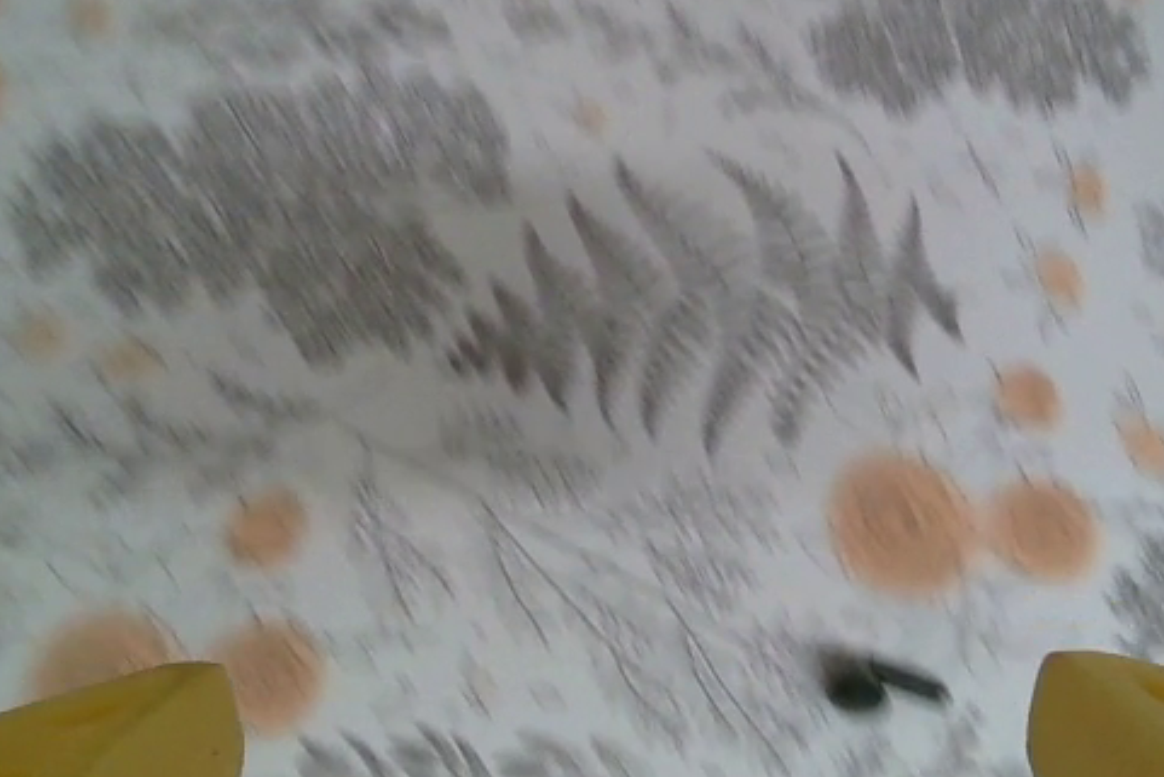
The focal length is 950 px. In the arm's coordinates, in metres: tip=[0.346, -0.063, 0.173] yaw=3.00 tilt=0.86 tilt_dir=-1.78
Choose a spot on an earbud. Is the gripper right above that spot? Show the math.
Earbud: at (882, 686)
Where the gripper would land: (587, 733)
Offset right in the picture ≈ 0.076 m
Offset up in the picture ≈ 0.010 m
Picture right, in the arm's axes = (cos(yaw), sin(yaw)) = (cos(3.00), sin(3.00)) = (-0.990, 0.141)
Picture up, in the arm's axes = (-sin(yaw), cos(yaw)) = (-0.141, -0.990)
Move = offset right · picture right + offset up · picture up = 0.076 · (-0.990, 0.141) + 0.010 · (-0.141, -0.990) = (-0.077, 0.001) m
Goal = tip + move = (0.346, -0.063) + (-0.077, 0.001) = (0.269, -0.062) m
Length of the move = √((-0.077)² + 0.001²) = 0.077 m
Lined up (within 0.02 m)? 0.077 ≥ 0.02, so no
